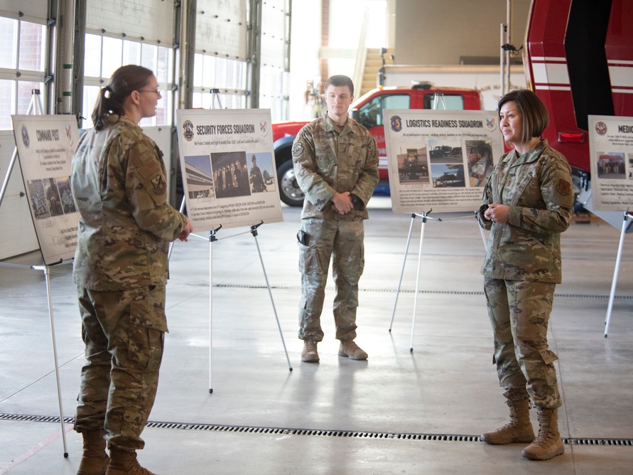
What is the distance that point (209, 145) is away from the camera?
5156 millimetres

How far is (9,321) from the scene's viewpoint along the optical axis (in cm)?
656

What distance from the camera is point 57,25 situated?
9.87 metres

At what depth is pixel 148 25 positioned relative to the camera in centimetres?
1267

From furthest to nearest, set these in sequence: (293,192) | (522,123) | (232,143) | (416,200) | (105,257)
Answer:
(293,192)
(416,200)
(232,143)
(522,123)
(105,257)

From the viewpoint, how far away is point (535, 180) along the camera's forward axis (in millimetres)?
3897

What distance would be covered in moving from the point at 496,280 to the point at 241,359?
2209mm

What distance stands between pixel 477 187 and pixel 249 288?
8.83 ft

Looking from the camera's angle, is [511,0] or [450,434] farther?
[511,0]

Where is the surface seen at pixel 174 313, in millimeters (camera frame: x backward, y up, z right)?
(-7047, -636, -1195)

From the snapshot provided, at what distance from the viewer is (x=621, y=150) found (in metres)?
6.86

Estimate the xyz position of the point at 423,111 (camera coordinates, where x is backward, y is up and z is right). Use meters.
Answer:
(-6.42, 0.96, 0.82)

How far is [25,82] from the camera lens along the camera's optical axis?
956cm

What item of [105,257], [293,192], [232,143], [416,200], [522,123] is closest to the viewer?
[105,257]

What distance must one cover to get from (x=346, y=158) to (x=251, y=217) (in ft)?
2.44

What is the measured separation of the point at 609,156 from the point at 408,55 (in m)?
16.5

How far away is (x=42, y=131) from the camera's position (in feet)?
14.6

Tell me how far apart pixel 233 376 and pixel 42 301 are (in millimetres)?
2872

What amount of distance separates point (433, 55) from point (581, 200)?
14.8m

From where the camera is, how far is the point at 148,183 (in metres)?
3.28

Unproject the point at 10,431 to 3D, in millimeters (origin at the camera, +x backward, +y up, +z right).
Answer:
(-4225, -981, -1546)

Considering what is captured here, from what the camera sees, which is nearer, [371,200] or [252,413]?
[252,413]

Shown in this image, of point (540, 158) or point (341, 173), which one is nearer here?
point (540, 158)
